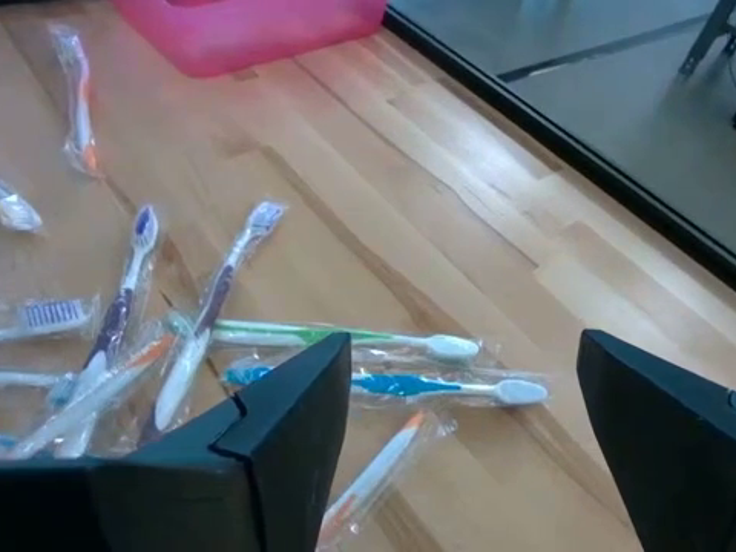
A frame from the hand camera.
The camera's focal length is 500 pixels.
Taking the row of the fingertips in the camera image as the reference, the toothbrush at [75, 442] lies below it.
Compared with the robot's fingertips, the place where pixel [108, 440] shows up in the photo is lower.
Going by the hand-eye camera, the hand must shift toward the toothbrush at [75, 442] down.
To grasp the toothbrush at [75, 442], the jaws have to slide left.
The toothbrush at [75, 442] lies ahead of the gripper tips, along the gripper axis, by 3.3 inches.
